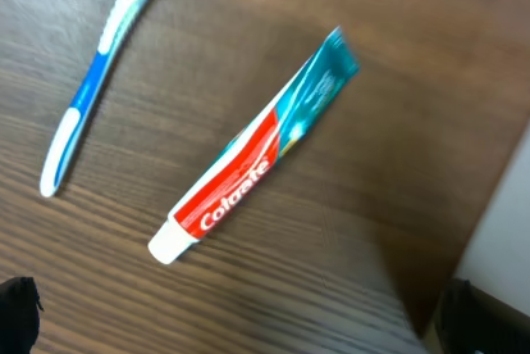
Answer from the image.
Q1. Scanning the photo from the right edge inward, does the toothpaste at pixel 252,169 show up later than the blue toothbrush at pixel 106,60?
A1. no

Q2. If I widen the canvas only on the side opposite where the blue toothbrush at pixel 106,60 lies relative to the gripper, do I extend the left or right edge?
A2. right

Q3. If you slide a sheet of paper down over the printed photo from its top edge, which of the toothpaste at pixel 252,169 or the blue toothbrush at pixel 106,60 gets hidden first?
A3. the blue toothbrush

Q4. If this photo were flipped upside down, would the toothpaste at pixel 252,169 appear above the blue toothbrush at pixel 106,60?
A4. yes

